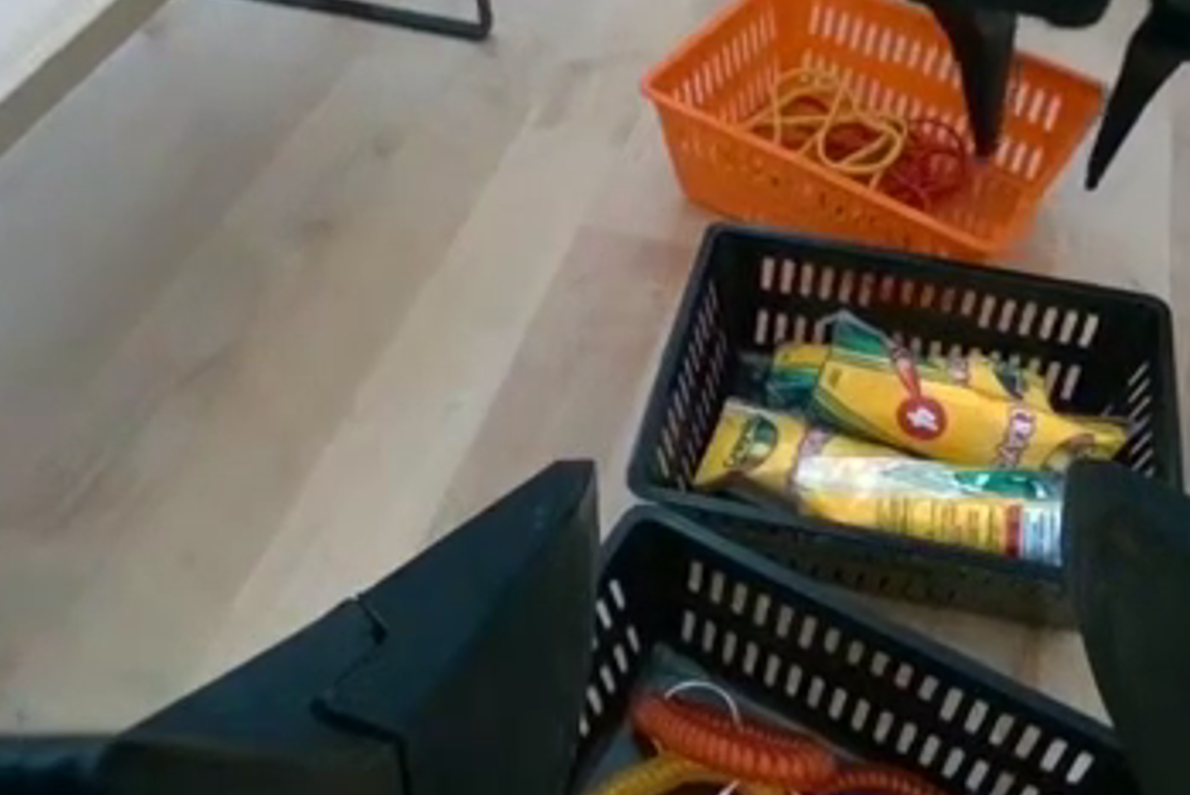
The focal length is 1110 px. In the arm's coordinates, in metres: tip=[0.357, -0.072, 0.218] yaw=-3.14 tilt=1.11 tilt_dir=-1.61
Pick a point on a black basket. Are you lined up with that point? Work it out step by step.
Black basket: pixel (1082, 332)
Where the gripper would land if it went straight down: below the image
Gap right in the image ≈ 0.124 m
Gap up in the image ≈ 0.189 m
Image right, in the arm's axes = (cos(yaw), sin(yaw)) = (cos(-3.14), sin(-3.14)) = (-1.000, -0.002)
Image up, in the arm's axes = (-sin(yaw), cos(yaw)) = (0.002, -1.000)
Move = gap right × image right + gap up × image up = 0.124 × (-1.000, -0.002) + 0.189 × (0.002, -1.000) = (-0.124, -0.189) m
Goal = tip + move = (0.357, -0.072) + (-0.124, -0.189) = (0.233, -0.261) m
Length of the move = √((-0.124)² + (-0.189)²) = 0.226 m
Lined up (within 0.02 m)? 0.226 ≥ 0.02, so no
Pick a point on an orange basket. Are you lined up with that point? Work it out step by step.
Orange basket: pixel (809, 22)
Where the gripper would land if it went straight down: below the image
Gap right in the image ≈ 0.039 m
Gap up in the image ≈ 0.351 m
Image right, in the arm's axes = (cos(yaw), sin(yaw)) = (cos(-3.14), sin(-3.14)) = (-1.000, -0.002)
Image up, in the arm's axes = (-sin(yaw), cos(yaw)) = (0.002, -1.000)
Move = gap right × image right + gap up × image up = 0.039 × (-1.000, -0.002) + 0.351 × (0.002, -1.000) = (-0.038, -0.351) m
Goal = tip + move = (0.357, -0.072) + (-0.038, -0.351) = (0.319, -0.423) m
Length of the move = √((-0.038)² + (-0.351)²) = 0.353 m
Lined up (within 0.02 m)? 0.353 ≥ 0.02, so no
